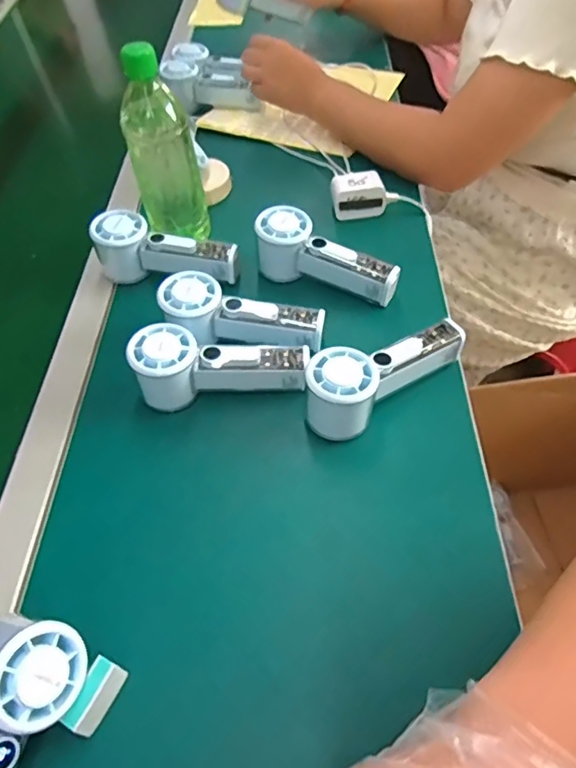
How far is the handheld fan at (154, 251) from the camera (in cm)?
58.8
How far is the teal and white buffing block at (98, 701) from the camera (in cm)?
34.4
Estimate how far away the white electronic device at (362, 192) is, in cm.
65.0
